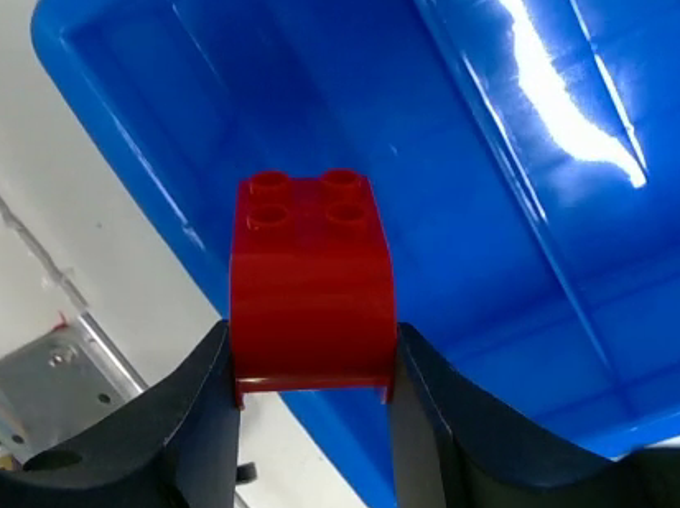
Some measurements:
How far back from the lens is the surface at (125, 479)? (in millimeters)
62 millimeters.

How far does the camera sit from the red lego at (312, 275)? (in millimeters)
126 millimeters.

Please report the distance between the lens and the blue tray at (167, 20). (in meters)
0.222 meters.

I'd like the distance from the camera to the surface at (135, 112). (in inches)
6.9 inches.

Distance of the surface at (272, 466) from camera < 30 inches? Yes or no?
Yes.

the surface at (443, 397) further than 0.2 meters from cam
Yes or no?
No.

